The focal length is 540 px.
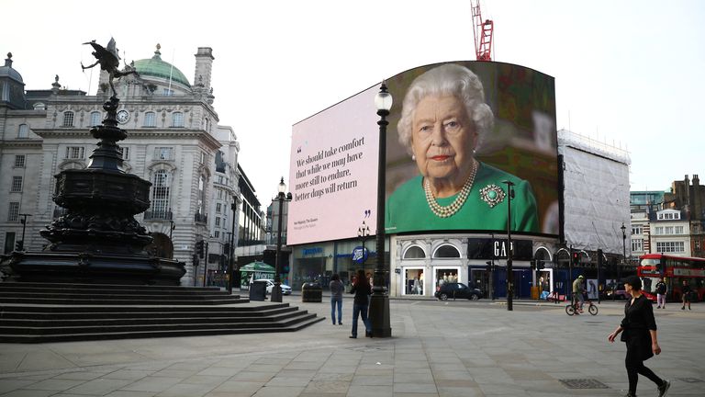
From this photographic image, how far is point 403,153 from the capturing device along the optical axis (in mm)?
59562

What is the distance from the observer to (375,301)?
14.7m

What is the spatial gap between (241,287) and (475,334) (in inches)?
1775

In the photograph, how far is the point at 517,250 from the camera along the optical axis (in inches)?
2211

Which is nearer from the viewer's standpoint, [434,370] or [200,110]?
[434,370]

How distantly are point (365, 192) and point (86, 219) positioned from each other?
152 feet

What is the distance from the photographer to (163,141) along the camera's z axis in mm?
69750

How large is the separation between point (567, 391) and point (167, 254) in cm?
6608

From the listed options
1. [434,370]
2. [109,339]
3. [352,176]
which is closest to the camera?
[434,370]

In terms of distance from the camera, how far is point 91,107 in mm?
70562

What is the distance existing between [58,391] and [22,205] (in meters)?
81.0

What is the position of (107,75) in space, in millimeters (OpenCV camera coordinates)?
(-34046, -17055, 75250)

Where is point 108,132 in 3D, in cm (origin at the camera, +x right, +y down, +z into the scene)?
(-895, -241, 1986)

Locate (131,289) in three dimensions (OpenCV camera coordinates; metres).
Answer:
(-6.39, 2.64, 15.64)

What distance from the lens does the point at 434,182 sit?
56156mm

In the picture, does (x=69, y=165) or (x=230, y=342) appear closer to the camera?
(x=230, y=342)

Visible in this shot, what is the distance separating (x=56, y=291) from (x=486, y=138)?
46.6 metres

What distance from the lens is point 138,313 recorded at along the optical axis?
1362 centimetres

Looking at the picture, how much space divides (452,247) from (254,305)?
4089 cm

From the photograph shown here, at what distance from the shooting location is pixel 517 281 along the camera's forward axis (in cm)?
5594

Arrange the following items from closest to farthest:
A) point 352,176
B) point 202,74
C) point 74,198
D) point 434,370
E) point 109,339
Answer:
point 434,370, point 109,339, point 74,198, point 352,176, point 202,74

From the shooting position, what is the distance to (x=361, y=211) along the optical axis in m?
63.5

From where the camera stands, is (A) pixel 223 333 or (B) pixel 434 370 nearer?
(B) pixel 434 370
